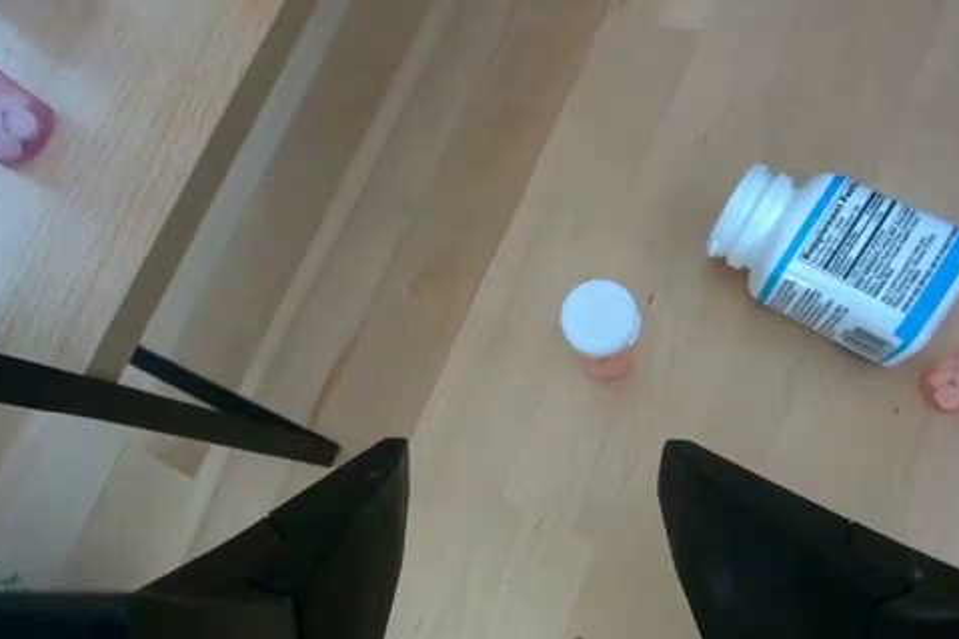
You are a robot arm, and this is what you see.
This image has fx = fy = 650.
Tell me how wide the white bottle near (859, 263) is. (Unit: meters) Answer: 0.052 meters wide.
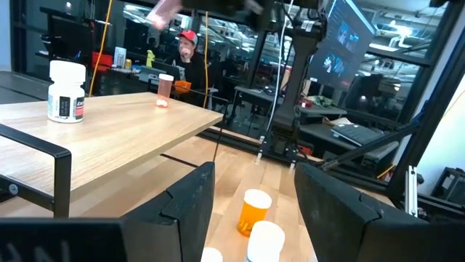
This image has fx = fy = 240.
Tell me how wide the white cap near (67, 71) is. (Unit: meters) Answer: 0.022 meters wide.
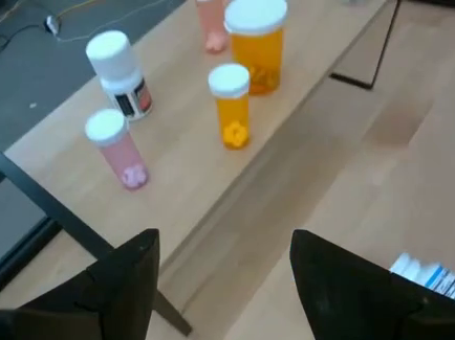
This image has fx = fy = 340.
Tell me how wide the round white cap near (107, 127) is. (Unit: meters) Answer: 0.027 meters wide.
